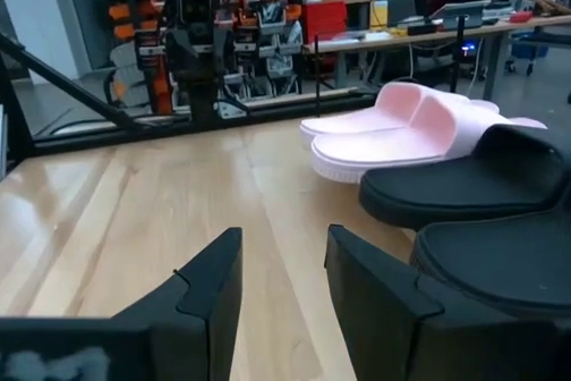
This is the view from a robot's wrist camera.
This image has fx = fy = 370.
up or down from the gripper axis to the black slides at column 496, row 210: down
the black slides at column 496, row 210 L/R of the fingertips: right
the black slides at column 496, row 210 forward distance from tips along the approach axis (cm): 14.8
